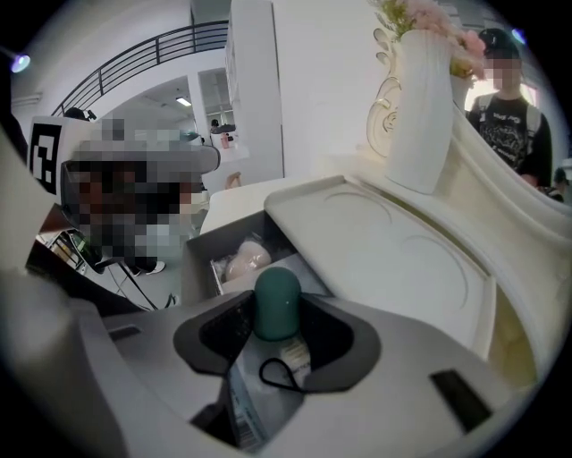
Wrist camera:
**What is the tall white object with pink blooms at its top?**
A flower vase.

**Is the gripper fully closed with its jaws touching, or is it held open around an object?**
Held open around an object.

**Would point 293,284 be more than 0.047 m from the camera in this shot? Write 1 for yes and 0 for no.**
1

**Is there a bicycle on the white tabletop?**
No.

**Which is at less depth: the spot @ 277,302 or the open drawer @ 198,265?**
the spot @ 277,302

